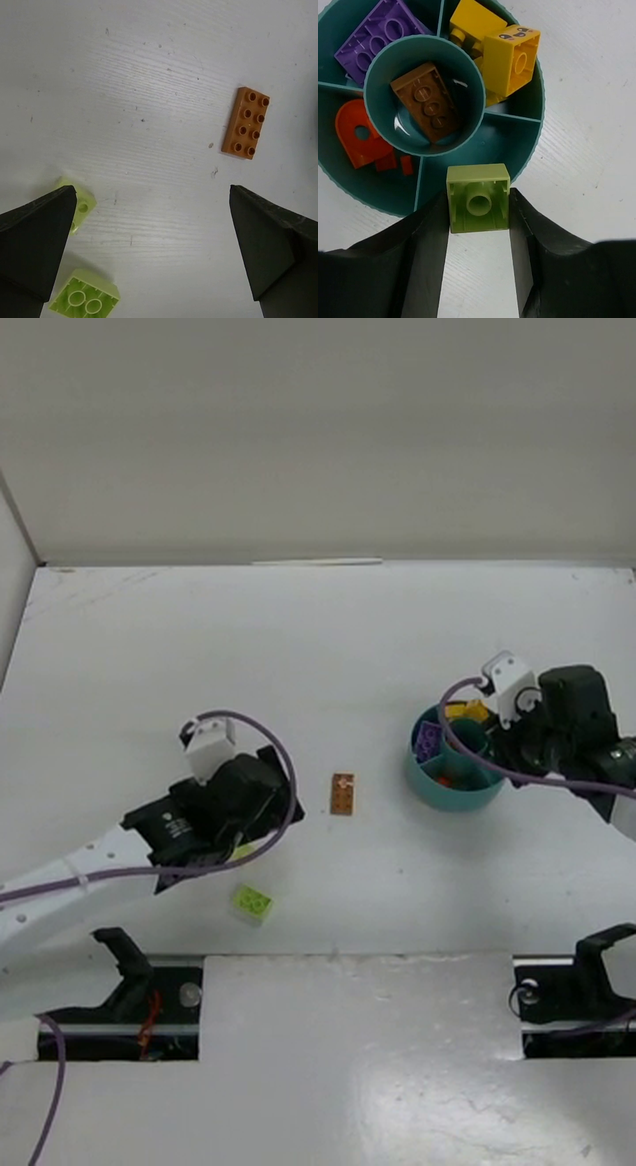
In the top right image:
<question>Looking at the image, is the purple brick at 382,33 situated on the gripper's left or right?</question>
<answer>left</answer>
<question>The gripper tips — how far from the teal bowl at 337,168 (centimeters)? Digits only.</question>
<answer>9.4</answer>
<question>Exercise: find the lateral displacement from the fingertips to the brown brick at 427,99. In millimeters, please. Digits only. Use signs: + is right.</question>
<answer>-38</answer>
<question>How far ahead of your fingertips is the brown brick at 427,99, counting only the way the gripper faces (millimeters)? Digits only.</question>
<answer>70</answer>
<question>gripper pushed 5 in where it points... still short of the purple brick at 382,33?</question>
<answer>no</answer>
